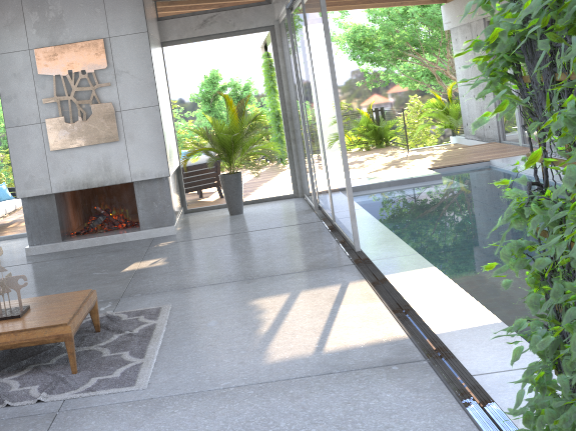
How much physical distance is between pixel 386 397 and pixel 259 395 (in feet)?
2.35

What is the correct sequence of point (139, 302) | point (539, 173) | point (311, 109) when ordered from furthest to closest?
point (539, 173)
point (311, 109)
point (139, 302)

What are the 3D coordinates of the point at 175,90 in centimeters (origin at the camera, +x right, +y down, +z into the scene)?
(-173, -193, 1352)

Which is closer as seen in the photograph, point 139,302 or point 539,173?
point 139,302

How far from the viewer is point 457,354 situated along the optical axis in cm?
529

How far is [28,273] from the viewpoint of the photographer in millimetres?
10146

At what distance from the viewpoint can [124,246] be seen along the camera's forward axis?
1121cm

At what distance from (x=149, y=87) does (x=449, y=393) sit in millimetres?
7630

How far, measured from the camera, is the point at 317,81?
32.7ft

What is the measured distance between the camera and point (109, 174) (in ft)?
37.7

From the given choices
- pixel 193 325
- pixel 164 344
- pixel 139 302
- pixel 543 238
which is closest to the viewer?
pixel 543 238

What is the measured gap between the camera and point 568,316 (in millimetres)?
2247

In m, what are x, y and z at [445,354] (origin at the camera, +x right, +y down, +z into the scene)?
(0.90, 0.80, 5.29)

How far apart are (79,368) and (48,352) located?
0.61 metres

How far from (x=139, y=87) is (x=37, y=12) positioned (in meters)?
1.65

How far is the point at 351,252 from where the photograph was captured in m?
8.71

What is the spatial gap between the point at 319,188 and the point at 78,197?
3.84m

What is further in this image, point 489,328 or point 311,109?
point 311,109

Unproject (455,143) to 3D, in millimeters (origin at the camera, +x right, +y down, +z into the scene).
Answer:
(3912, -1709, 21216)

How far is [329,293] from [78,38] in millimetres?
5827

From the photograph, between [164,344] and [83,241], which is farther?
[83,241]

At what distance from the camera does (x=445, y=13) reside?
20.3 meters

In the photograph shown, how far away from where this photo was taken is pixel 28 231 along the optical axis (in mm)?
11644
